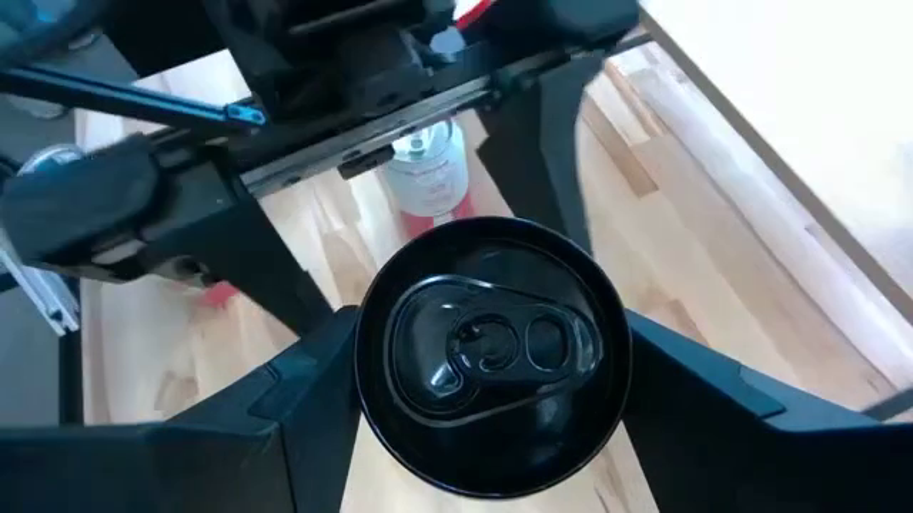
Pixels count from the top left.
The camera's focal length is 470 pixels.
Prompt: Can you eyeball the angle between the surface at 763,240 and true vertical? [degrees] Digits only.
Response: 90

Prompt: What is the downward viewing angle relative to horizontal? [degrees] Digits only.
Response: 64

